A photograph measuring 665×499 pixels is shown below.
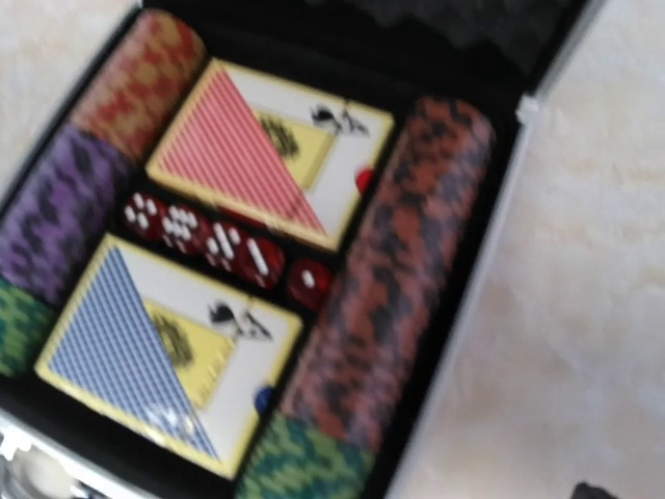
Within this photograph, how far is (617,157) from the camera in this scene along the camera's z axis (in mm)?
247

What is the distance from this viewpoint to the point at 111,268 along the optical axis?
207mm

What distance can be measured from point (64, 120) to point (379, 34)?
0.147 meters

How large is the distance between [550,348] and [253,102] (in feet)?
0.555

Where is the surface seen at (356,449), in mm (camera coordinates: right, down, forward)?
(10, 65, 167)

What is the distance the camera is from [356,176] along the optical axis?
0.217 metres

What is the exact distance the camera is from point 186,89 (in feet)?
0.774

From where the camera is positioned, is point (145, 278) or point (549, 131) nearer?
point (145, 278)

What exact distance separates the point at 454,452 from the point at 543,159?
14.4cm

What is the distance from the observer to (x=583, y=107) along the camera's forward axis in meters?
0.257

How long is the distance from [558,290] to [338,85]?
134 mm

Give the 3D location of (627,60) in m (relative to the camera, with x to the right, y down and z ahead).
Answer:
(0.170, -0.107, 0.267)

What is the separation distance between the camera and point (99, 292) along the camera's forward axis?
20.5 cm

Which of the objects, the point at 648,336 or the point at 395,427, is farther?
the point at 648,336

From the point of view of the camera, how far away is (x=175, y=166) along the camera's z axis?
0.222 m

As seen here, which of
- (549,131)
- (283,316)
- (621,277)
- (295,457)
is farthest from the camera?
(549,131)

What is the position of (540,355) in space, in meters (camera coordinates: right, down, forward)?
(0.092, 0.045, 0.216)

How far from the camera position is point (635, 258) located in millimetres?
229

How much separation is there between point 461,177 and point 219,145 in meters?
0.103

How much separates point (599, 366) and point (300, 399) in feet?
0.438

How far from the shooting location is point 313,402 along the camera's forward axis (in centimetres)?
17.1

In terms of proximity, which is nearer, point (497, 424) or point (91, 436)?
point (91, 436)

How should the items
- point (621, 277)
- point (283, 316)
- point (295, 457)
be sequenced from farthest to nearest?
point (621, 277) > point (283, 316) > point (295, 457)
